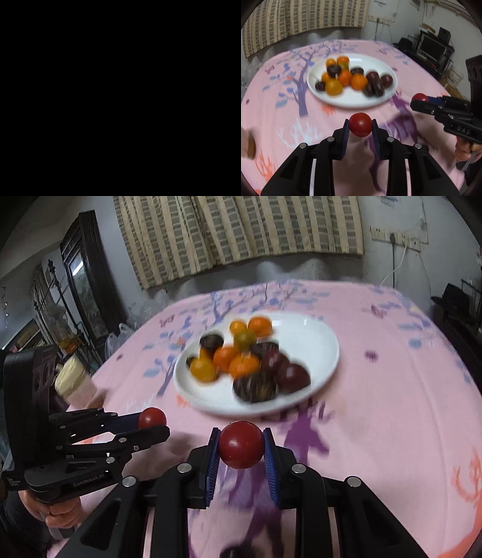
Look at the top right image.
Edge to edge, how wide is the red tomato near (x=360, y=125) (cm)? About 2.9 cm.
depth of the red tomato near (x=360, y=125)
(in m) About 0.103 m.
